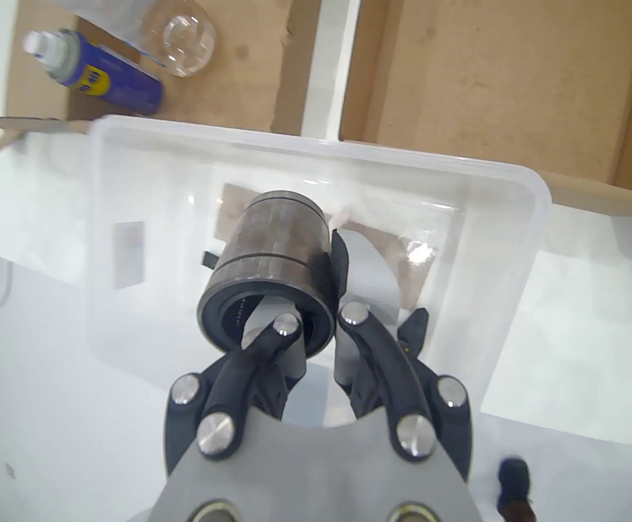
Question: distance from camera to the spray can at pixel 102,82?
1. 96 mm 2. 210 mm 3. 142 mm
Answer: 2. 210 mm

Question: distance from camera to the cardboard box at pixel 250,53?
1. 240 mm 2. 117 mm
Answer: 1. 240 mm

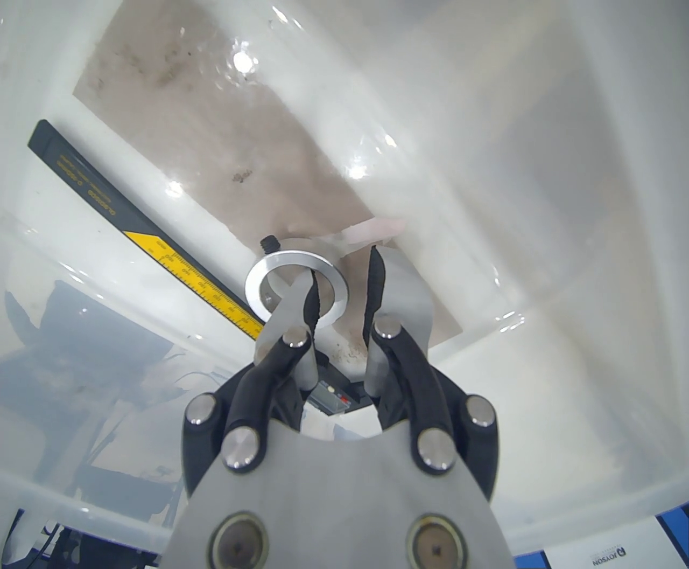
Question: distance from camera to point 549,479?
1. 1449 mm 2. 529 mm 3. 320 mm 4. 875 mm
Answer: 3. 320 mm

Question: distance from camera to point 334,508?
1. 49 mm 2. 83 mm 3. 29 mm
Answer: 1. 49 mm

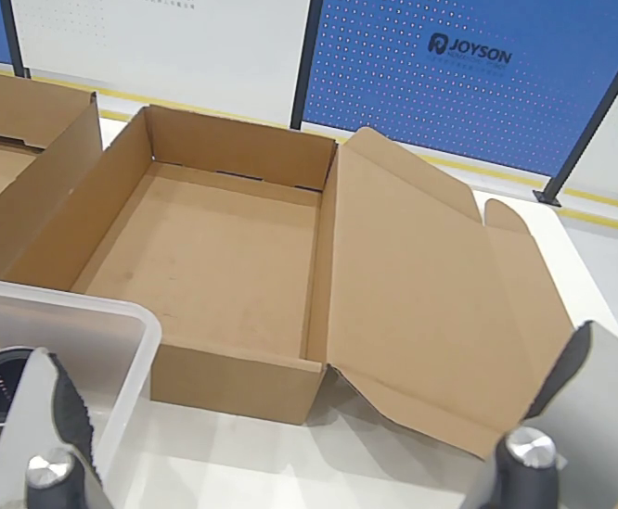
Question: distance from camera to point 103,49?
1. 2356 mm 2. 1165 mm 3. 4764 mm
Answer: 1. 2356 mm

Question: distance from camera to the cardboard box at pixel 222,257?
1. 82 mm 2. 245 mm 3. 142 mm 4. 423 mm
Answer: 4. 423 mm

